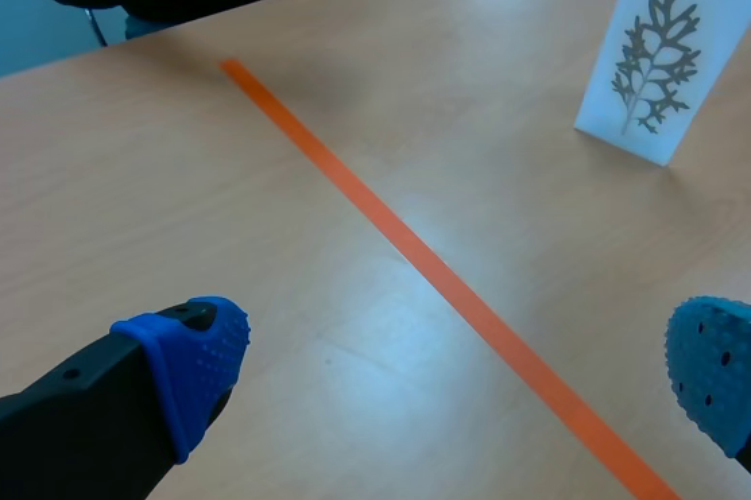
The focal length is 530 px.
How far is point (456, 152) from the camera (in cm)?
46.8
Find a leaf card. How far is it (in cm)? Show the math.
Location: (666, 64)
Endpoints: (607, 30), (716, 78)
Size in pixels = √((716 − 607)² + (78 − 30)²) = 119 px
True size ≈ 9.1 cm
Distance = focal length × true size / size in pixels = 530 × 9.1 / 119 = 40.5 cm
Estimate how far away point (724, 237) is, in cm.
42.2
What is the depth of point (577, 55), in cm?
57.2
